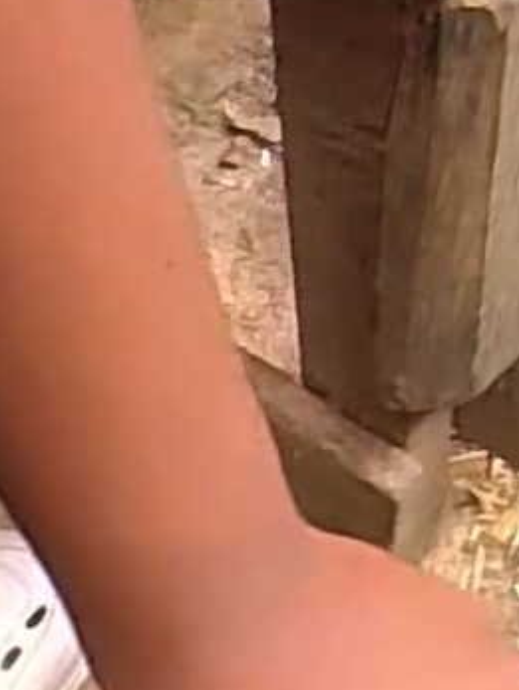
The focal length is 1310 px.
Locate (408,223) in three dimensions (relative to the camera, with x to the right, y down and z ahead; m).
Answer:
(0.049, -0.040, 0.434)

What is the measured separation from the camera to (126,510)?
0.872ft

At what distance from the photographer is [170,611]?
28.0 cm

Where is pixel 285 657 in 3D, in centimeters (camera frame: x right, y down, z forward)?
(0.6, 6.8, 29.2)

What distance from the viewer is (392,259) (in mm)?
451

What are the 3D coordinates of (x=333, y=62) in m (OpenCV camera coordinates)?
(0.025, -0.095, 0.437)

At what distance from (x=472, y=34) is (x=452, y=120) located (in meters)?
0.033

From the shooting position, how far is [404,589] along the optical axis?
1.070 feet

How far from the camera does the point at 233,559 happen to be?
11.12 inches

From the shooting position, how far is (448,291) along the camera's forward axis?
45.5cm

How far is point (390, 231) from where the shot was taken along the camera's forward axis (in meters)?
0.440

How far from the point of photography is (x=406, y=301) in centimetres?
46.1

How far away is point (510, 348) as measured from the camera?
1.695 feet
